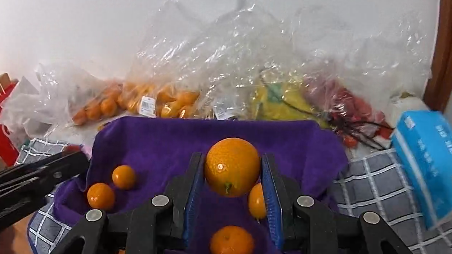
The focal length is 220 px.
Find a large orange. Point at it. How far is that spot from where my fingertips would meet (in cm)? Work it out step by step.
Where the fingertips would meet: pixel (234, 164), depth ≈ 12.9 cm
Large orange: pixel (232, 167), depth ≈ 10.6 cm
Forward = object depth − fingertip depth = 10.6 − 12.9 = -2.3 cm
Right of the fingertips ≈ -0.1 cm
Down from the fingertips ≈ -0.5 cm
Straight-line distance = √(forward² + right² + down²) = √((-2.3)² + (-0.1)² + (-0.5)²) = 2.4 cm
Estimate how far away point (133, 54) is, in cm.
46.9
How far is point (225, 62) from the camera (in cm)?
37.5
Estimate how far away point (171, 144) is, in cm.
34.2
